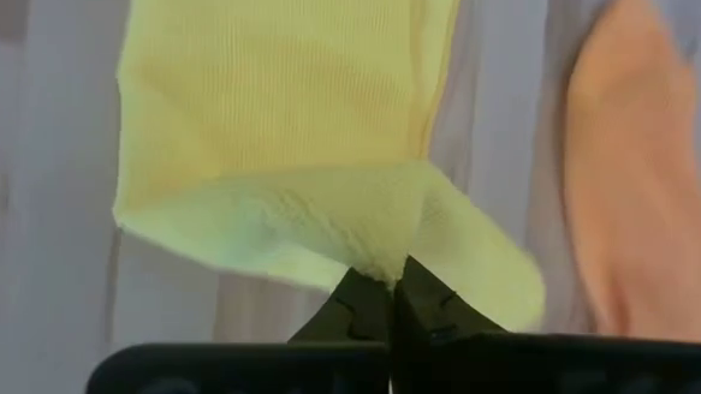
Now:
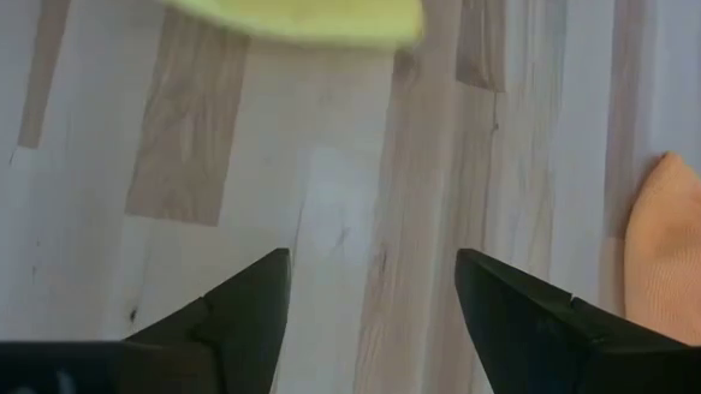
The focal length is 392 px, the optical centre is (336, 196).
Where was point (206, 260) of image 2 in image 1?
[12, 87]
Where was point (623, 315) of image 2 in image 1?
[563, 179]
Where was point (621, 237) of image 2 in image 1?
[564, 89]
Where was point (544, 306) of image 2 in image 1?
on the gripper
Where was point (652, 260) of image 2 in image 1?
[595, 107]
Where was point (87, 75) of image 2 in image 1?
out of view
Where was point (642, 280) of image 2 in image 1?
[583, 132]
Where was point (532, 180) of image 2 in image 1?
[453, 13]
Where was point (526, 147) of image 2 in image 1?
out of view
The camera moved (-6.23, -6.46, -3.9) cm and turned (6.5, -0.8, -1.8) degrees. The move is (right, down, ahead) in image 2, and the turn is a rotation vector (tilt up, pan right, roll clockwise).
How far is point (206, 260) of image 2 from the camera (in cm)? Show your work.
In image 1: (12, 87)
Lens distortion: small
Corrected for the turn = (12, 87) rotated by (-6.5, 0.8, 1.8) degrees = (32, 125)
Shift in x = 32 - 206 = -174 px
Pixels from centre = 32 - 336 = -304 px
Depth = (focal length * move right - pixels from centre * move ahead) / shift = (392 * (-6.23) - (-304) * (-3.9)) / (-174) = (-2442.16 - 1185.6) / (-174) = -3627.76 / (-174) = 20.8 cm
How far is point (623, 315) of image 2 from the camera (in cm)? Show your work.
In image 1: (563, 179)
Lens distortion: small
Corrected for the turn = (563, 179) rotated by (-6.5, 0.8, 1.8) degrees = (571, 231)
Shift in y = 231 - 315 = -84 px
Pixels from centre = 231 - 196 = 35 px
Depth = (focal length * move down - pixels from centre * move ahead) / shift = (392 * (-6.46) - 35 * (-3.9)) / (-84) = (-2532.32 - (-136.5)) / (-84) = -2395.82 / (-84) = 28.5 cm
